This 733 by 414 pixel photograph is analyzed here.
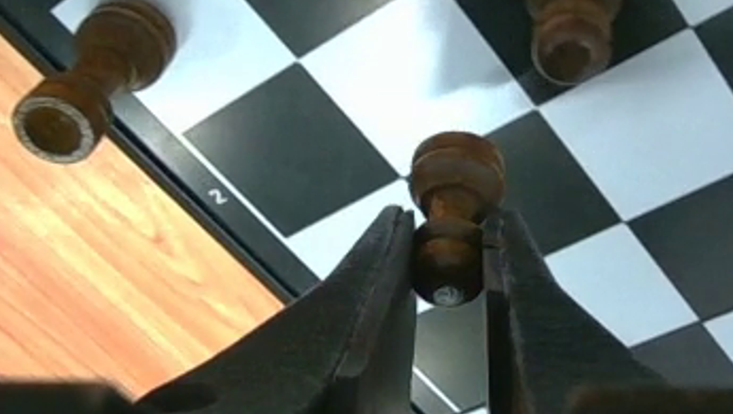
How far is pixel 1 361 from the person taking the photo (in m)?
0.27

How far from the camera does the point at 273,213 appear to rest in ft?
0.64

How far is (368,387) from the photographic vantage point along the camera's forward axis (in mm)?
87

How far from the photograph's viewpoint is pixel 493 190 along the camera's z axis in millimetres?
142

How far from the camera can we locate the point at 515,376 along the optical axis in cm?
8.0

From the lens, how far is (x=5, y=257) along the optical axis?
243 millimetres

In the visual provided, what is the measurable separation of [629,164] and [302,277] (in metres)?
0.08

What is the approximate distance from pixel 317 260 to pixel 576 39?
0.297ft

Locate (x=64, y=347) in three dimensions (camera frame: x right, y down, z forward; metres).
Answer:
(-0.079, 0.036, 0.261)

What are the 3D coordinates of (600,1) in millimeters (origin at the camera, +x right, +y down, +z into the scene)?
(36, -32, 137)

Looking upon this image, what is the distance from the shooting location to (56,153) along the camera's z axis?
152 millimetres

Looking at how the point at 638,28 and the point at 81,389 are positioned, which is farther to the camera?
the point at 638,28

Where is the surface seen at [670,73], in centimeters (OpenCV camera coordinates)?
(5.4, -2.3, 15.5)

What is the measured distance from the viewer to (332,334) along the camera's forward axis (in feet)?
0.31

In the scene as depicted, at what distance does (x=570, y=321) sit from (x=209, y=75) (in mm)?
102

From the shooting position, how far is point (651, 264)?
0.18m

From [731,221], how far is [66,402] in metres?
0.16

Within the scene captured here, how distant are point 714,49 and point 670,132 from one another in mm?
19
